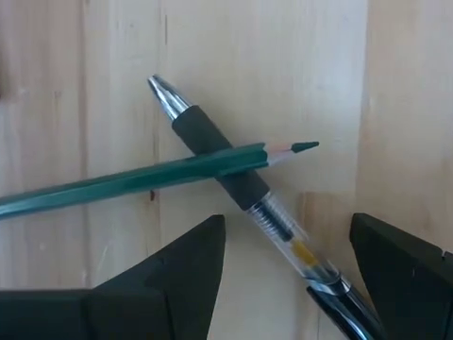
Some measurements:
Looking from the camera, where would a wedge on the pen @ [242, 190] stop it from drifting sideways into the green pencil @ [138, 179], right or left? left
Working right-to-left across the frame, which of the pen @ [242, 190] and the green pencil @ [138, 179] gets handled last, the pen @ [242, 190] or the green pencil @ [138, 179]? the green pencil
